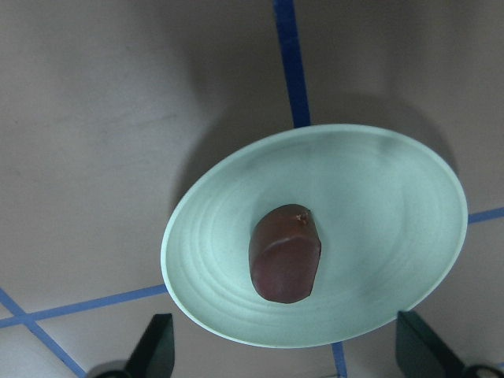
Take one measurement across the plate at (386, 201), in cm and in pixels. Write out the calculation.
True size ≈ 19.7 cm
Edges: (162, 273), (465, 198)
Size in the image = √((465 - 162)² + (273 - 198)²) = 312 px
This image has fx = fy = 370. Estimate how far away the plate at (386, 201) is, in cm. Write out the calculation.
Distance = focal length · true size / size in the image = 370 · 19.7 / 312 = 23.4 cm
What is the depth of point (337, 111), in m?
0.225
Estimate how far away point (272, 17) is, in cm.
19.1
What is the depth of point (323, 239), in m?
0.271
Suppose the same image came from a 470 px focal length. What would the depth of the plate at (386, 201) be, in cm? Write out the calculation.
Distance = focal length · true size / size in the image = 470 · 19.7 / 312 = 29.7 cm
